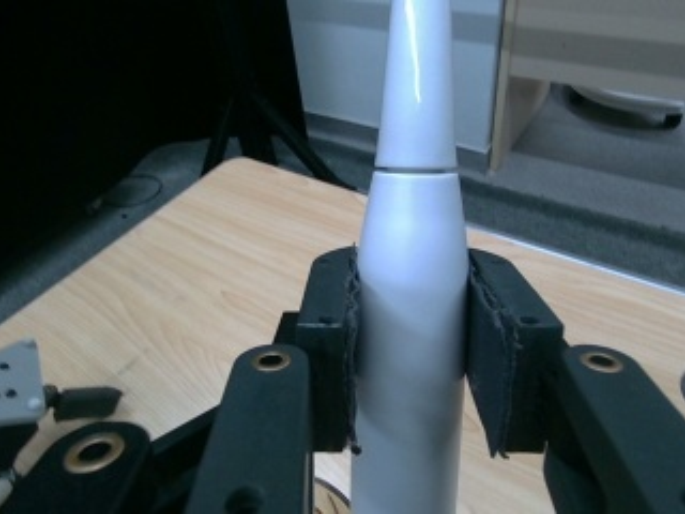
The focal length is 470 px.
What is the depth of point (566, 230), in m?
1.301
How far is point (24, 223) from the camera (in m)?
1.250
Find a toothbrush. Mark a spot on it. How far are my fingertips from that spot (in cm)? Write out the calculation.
Where the fingertips would meet: pixel (404, 283), depth ~ 11.2 cm
Toothbrush: pixel (412, 311), depth ~ 8.8 cm
Forward = object depth - fingertip depth = 8.8 - 11.2 = -2.4 cm
Right of the fingertips ~ 0.0 cm
Down from the fingertips ~ 0.4 cm
Straight-line distance = sqrt(forward**2 + right**2 + down**2) = sqrt((-2.4)**2 + 0.0**2 + 0.4**2) = 2.4 cm
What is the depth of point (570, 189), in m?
1.396
